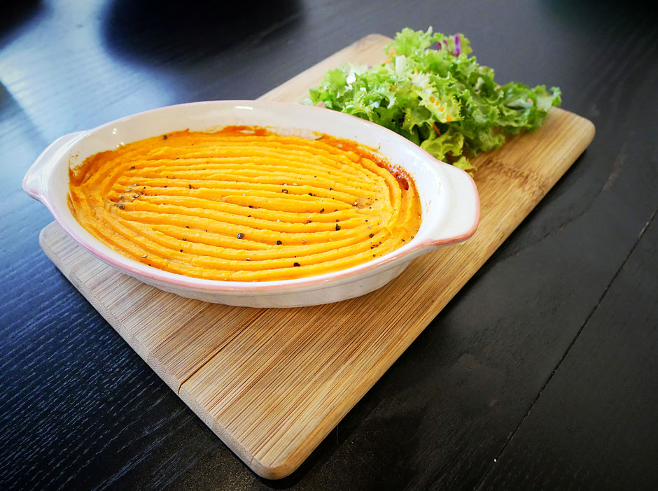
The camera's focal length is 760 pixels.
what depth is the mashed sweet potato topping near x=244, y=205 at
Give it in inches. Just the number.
16.2
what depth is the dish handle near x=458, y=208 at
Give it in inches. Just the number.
14.2
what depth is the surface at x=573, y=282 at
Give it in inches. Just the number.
16.2
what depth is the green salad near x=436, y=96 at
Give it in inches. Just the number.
18.1
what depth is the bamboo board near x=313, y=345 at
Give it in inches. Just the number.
14.6
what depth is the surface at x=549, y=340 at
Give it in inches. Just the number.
15.1
